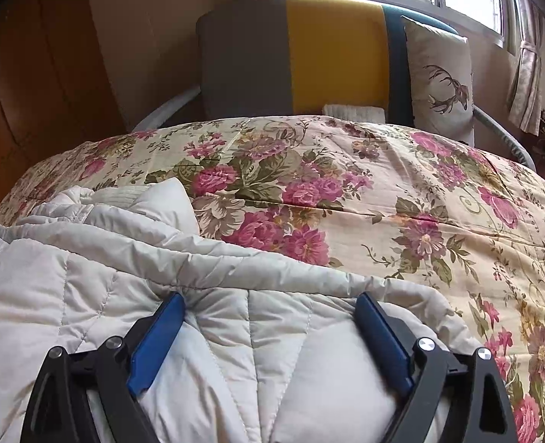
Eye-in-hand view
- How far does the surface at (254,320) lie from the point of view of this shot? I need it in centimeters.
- 10.0 cm.
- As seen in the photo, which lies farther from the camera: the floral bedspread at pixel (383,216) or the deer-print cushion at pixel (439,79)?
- The deer-print cushion.
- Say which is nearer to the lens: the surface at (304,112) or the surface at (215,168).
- The surface at (215,168).
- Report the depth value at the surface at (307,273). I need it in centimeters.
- 11.5 cm.
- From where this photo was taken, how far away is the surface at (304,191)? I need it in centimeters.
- 21.9 cm.
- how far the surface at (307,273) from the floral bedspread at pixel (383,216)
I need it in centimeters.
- 11.7 cm.
